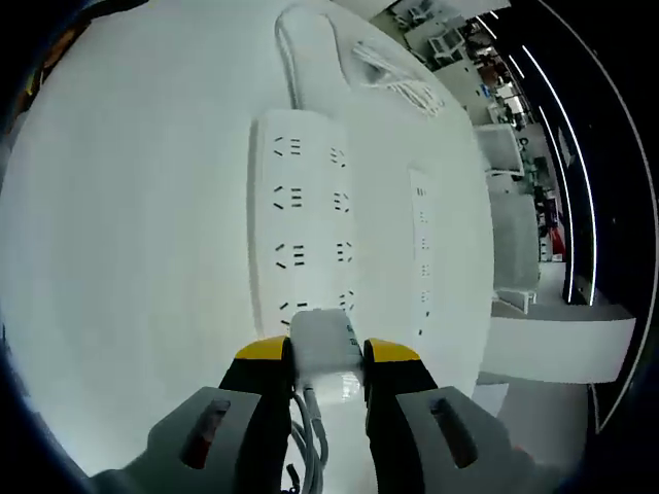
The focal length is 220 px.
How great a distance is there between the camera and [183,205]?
14.3 centimetres

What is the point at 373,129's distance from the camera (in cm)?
27.3

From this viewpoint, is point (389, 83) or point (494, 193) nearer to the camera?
point (389, 83)

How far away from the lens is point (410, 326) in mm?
305

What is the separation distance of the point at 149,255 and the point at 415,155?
38.9 cm

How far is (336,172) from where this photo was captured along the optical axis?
19.5 cm

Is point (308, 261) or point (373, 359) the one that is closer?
point (373, 359)

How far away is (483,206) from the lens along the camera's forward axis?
1.900 ft

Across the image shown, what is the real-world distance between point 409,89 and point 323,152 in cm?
28.2

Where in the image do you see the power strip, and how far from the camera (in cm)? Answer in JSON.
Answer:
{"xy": [303, 210], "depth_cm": 17.5}

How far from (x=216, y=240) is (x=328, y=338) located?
0.120 m

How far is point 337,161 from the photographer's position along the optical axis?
0.196 m

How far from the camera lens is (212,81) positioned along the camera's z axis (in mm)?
148

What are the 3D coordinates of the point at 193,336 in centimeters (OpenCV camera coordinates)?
(-11.1, 7.4, 14.2)

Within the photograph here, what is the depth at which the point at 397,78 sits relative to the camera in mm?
276

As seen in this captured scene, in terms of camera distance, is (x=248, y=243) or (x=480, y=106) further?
(x=480, y=106)

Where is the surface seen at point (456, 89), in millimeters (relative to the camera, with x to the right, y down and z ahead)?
(1448, -1785, 1661)

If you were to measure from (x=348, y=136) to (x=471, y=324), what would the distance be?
579 mm

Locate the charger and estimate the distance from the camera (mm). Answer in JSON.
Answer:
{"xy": [327, 345], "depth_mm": 91}
